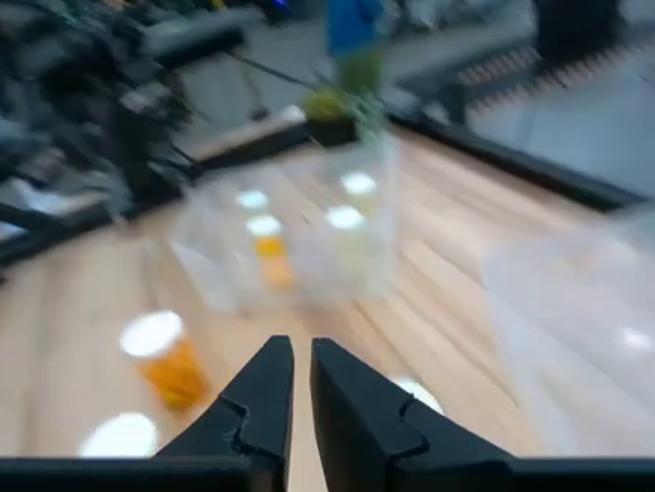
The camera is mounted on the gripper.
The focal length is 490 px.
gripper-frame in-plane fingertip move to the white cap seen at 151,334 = left: 87 millimetres / down: 106 millimetres
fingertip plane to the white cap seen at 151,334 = 210 millimetres
